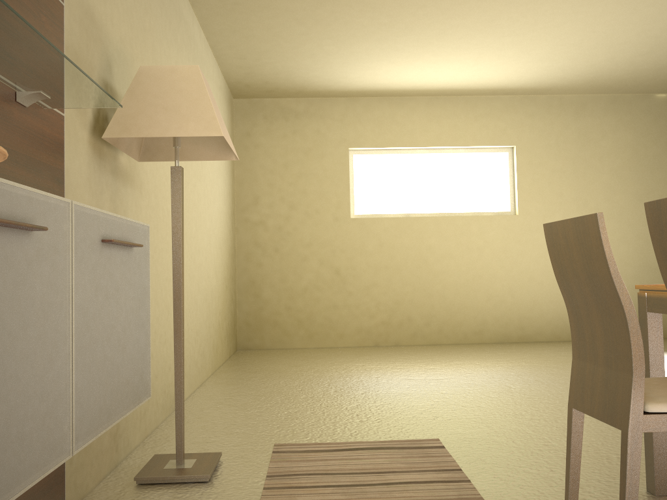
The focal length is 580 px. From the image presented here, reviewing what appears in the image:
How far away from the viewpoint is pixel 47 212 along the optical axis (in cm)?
117

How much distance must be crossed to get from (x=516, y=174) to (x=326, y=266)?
101 inches

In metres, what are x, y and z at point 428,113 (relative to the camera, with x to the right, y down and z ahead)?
(1.15, -1.65, 6.99)

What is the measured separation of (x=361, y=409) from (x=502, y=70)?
4.17m

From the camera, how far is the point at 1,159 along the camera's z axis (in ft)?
3.44

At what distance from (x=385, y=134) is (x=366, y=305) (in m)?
2.07

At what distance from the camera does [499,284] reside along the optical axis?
692cm

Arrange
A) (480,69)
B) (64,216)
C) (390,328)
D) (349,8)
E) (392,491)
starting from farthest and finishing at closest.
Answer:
1. (390,328)
2. (480,69)
3. (349,8)
4. (392,491)
5. (64,216)

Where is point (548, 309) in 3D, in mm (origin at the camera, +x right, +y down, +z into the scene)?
(2573, 715, 6925)

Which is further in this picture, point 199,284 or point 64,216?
point 199,284

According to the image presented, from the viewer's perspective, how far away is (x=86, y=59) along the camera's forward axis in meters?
2.39

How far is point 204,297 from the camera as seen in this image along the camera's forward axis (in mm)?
4818

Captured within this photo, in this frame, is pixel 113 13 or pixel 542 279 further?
pixel 542 279

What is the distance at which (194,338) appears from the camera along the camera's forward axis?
4.39 metres

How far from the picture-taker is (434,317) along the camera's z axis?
6.87 m

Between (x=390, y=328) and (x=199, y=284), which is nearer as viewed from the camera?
(x=199, y=284)

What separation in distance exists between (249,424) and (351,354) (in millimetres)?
2942

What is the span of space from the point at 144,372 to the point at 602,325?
1.43 m

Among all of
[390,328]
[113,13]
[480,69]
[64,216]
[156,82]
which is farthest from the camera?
[390,328]

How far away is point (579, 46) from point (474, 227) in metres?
2.29

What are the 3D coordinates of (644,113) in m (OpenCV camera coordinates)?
(3.81, -1.67, 7.07)

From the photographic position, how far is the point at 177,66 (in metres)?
2.51

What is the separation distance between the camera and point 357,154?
7.03 meters
